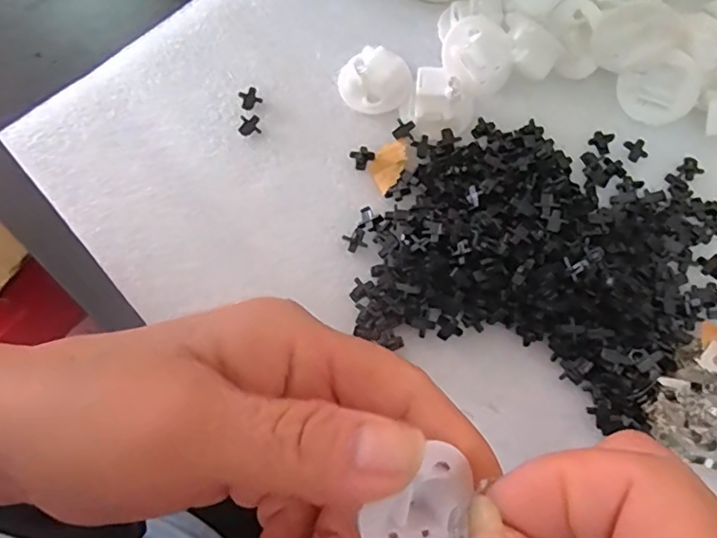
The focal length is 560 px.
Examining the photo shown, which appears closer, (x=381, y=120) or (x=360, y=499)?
(x=360, y=499)

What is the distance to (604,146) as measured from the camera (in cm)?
23.7

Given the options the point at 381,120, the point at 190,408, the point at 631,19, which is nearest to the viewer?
the point at 190,408

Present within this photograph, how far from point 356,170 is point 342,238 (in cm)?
3.3

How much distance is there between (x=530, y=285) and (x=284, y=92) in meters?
0.142

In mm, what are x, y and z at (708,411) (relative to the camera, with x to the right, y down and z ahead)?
(131, 53, 201)

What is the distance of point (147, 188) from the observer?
25.1 centimetres

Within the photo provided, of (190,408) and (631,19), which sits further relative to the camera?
(631,19)

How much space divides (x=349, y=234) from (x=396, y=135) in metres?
0.050

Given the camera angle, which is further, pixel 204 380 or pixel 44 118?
pixel 44 118

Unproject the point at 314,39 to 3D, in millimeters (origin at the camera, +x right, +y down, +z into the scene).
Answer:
(-20, -109, 268)

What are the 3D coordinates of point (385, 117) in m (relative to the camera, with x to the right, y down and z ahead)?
(0.012, -0.068, 0.251)

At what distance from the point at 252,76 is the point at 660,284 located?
0.651 ft

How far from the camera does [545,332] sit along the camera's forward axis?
213 mm

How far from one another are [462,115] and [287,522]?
17.3cm

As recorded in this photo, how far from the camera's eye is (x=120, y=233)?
0.807ft

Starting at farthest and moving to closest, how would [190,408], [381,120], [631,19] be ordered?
1. [381,120]
2. [631,19]
3. [190,408]

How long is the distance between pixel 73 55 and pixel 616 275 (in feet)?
0.894

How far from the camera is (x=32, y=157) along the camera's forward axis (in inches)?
10.20

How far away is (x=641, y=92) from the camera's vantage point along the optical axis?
237 mm

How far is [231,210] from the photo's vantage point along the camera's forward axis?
246 mm

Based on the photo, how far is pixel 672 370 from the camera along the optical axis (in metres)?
0.207

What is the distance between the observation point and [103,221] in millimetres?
249
